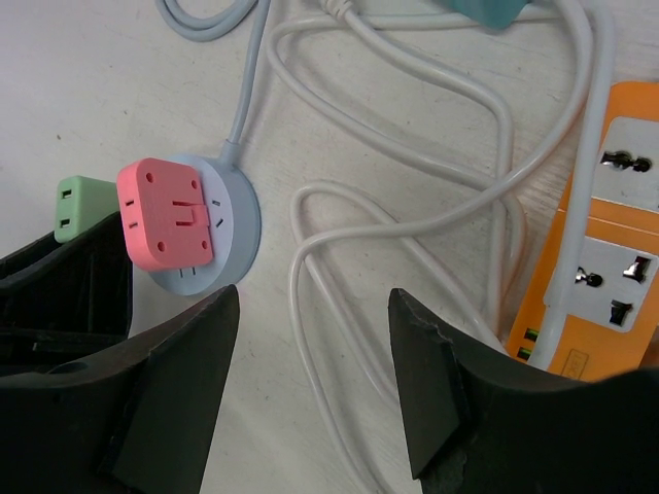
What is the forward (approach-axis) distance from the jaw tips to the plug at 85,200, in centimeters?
About 9.5cm.
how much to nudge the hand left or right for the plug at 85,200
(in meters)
Estimate: 0.141m left.
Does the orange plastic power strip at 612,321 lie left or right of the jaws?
Should be right.
